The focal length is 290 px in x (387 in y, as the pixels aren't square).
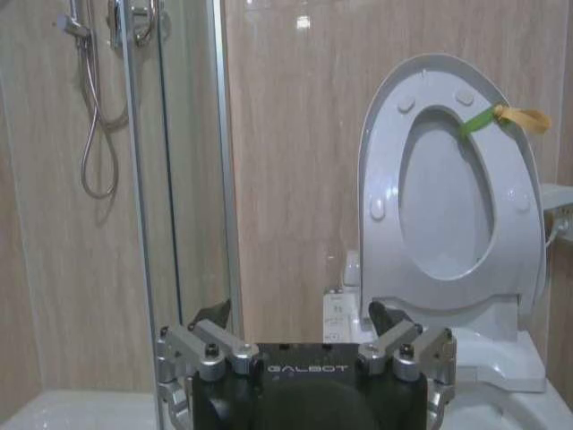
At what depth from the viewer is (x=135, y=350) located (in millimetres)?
1116

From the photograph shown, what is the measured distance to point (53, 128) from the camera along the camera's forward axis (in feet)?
3.55

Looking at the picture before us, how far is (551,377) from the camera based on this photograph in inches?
36.76

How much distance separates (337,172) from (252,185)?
0.30m

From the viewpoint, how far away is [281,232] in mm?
1038

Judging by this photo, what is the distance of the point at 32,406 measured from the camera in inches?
43.69

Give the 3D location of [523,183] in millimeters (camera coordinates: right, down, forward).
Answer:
(506, -60, 618)

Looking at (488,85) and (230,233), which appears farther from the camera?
(230,233)

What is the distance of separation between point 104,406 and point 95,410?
30 millimetres

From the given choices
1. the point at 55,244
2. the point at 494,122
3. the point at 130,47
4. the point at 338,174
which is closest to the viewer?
the point at 130,47

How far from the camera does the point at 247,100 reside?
101.7cm

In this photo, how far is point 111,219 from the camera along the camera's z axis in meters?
1.08

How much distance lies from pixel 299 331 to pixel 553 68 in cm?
104.0

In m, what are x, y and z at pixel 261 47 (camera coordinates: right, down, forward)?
(-0.091, -0.447, 1.001)

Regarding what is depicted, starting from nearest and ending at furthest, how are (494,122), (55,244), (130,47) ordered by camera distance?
(130,47) → (494,122) → (55,244)

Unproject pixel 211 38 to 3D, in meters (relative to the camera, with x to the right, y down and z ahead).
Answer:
(-0.254, -0.451, 0.963)

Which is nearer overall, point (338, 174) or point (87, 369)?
point (338, 174)

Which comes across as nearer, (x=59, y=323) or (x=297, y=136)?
(x=297, y=136)

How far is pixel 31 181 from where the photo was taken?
3.621 feet

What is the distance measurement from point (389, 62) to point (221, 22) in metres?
0.57

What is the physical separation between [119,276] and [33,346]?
42.7cm

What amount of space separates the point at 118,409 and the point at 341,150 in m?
1.09

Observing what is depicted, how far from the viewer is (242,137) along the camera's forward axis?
102.8cm
